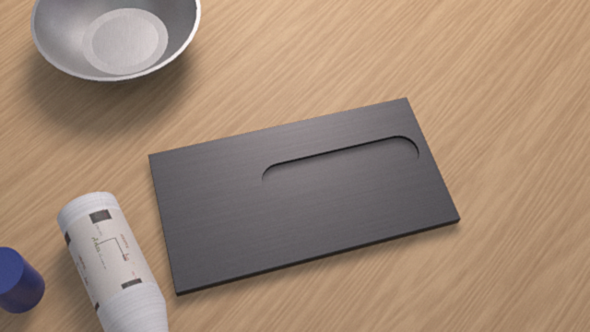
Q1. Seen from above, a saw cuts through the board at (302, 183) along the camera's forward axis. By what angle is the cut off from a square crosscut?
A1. 16°.

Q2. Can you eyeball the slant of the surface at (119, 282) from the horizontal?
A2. 2°.

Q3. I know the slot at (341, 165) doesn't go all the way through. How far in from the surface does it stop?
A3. 0.4 cm.

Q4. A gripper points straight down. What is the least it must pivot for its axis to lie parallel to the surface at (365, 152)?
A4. 90°.

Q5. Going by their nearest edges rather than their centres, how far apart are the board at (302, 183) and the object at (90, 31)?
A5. 6.1 cm.

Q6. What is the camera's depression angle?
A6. 62°.

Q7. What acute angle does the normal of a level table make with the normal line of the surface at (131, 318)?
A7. 19°.

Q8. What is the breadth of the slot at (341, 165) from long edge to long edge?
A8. 3.1 cm.

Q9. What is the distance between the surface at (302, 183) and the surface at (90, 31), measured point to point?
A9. 23.9 cm.

